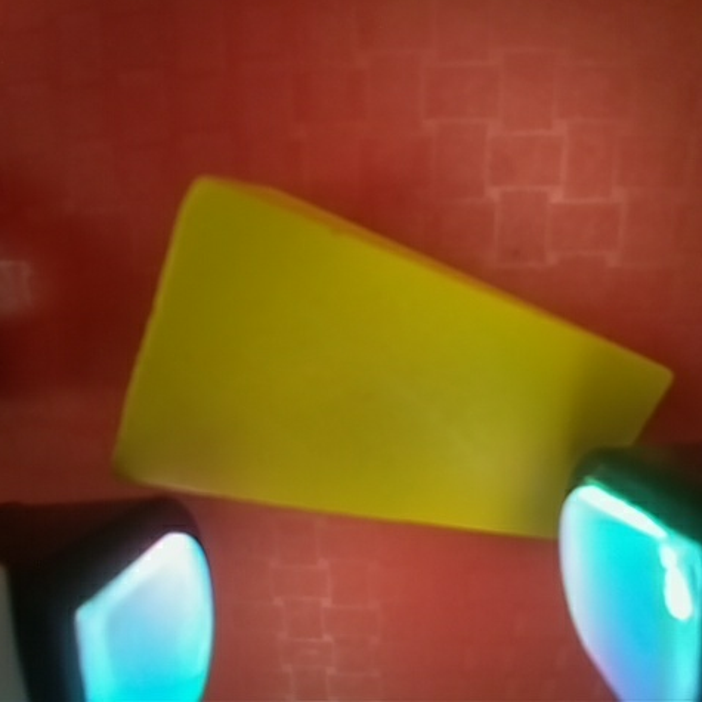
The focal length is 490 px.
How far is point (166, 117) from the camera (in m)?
0.07
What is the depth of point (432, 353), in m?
0.07
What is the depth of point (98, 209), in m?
0.07
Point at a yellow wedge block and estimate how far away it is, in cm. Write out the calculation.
Pixel: (324, 370)
Edges: (361, 515), (434, 264)
Apparent size = √((434 - 361)² + (515 - 264)²) = 261 px
Physical size ≈ 3.9 cm
Distance from the camera = focal length × physical size / apparent size = 490 × 3.9 / 261 = 7.3 cm
